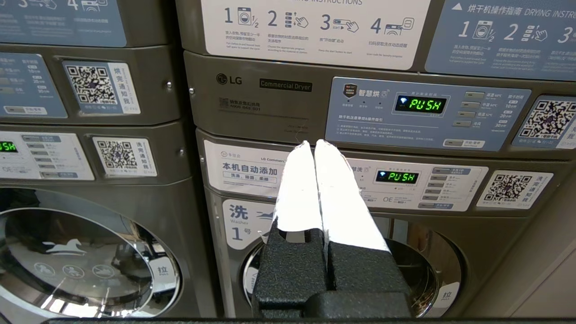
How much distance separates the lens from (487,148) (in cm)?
46.3

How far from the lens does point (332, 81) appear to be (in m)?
0.410

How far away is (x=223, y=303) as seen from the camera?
838mm

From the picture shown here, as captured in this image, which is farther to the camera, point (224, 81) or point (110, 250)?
point (110, 250)

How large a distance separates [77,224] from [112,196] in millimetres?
153

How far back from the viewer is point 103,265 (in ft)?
2.403

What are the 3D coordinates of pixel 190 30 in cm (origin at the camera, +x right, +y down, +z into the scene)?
(-13.6, -18.2, 40.4)

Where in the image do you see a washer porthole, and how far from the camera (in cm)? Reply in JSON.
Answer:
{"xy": [427, 269], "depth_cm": 68.8}

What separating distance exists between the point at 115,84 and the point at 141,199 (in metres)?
0.244

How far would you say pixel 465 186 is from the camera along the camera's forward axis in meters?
0.510

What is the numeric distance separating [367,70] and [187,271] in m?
0.649

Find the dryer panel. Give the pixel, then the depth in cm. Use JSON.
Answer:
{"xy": [288, 96], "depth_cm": 43.1}

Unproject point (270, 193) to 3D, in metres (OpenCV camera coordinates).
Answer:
(-0.034, 0.057, 0.543)

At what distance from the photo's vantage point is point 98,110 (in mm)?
486

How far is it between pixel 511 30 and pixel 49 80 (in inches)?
25.70

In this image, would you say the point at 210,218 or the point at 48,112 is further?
the point at 210,218

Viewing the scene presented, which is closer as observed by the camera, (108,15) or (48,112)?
(108,15)

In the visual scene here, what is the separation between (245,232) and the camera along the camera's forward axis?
61.1 centimetres

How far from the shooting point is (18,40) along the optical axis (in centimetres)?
41.6
